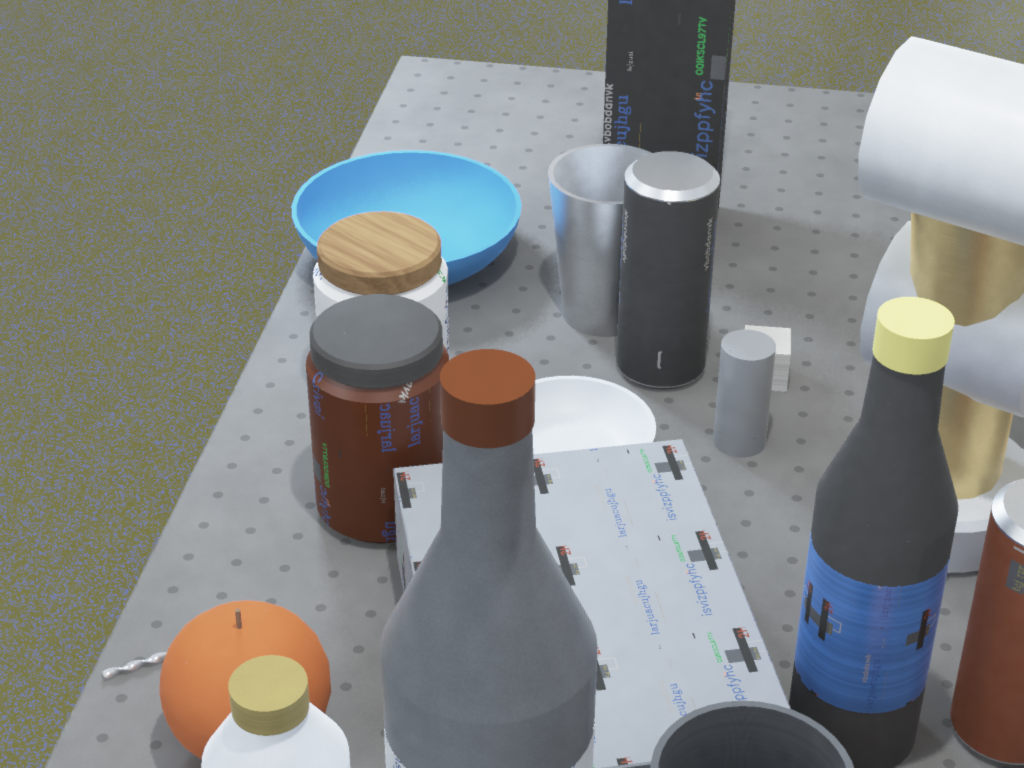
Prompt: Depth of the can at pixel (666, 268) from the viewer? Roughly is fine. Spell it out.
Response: One hundred three centimetres.

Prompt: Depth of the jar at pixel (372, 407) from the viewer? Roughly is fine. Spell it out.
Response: Ninety-one centimetres.

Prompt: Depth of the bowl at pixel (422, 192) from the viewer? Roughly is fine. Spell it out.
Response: One hundred twenty-four centimetres.

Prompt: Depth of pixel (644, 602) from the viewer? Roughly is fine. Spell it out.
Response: Eighty-four centimetres.

